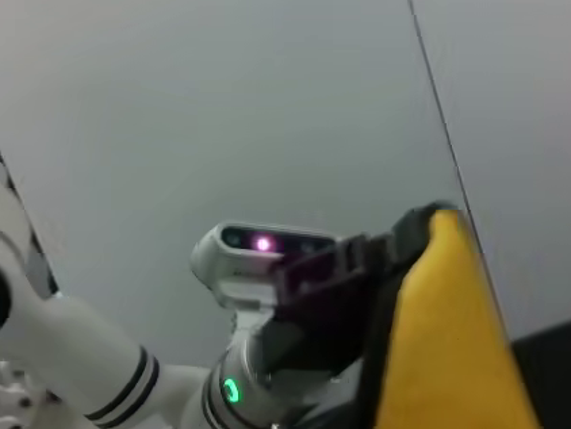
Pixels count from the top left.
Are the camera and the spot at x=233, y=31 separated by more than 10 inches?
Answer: yes
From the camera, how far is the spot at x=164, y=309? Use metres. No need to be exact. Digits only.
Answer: 0.80
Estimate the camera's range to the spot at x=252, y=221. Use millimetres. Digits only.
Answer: 794
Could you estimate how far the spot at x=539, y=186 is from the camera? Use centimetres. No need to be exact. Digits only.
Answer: 82
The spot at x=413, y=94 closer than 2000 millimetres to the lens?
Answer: yes
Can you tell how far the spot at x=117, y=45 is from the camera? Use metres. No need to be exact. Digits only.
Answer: 0.76
